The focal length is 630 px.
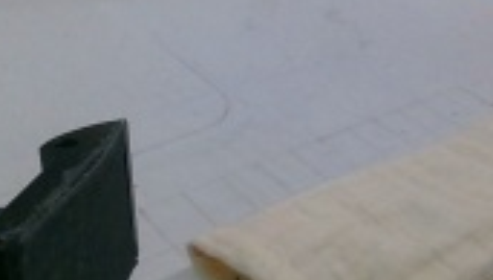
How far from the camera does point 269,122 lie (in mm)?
309

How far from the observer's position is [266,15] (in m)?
0.417

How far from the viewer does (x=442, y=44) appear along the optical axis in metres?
0.418

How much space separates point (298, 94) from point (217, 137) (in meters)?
0.065

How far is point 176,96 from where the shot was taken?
319mm

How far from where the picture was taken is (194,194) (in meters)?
0.257

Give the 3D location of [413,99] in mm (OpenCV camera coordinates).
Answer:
(95, -23, 347)

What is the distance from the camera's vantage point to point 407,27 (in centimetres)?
43.5

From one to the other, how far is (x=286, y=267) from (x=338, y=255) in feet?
0.069

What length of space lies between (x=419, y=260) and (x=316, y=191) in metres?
0.046

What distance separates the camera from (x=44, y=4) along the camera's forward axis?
389mm

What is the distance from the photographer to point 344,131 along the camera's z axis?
31.1cm

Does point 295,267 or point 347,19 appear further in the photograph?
point 347,19

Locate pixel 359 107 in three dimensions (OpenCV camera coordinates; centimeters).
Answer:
(6.0, -1.7, 33.1)

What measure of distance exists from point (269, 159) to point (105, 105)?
8.4 centimetres

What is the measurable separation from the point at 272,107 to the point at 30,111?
115 millimetres

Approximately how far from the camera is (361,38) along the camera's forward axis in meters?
0.409

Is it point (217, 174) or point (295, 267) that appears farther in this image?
point (217, 174)

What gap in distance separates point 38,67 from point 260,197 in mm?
142

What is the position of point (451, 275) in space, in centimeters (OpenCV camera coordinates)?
(7.1, 4.7, 21.1)

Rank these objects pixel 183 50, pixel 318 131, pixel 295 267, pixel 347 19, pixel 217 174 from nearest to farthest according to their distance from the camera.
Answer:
pixel 295 267, pixel 217 174, pixel 318 131, pixel 183 50, pixel 347 19

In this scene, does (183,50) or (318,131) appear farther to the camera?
(183,50)

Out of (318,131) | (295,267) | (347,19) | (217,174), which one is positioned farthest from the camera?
(347,19)
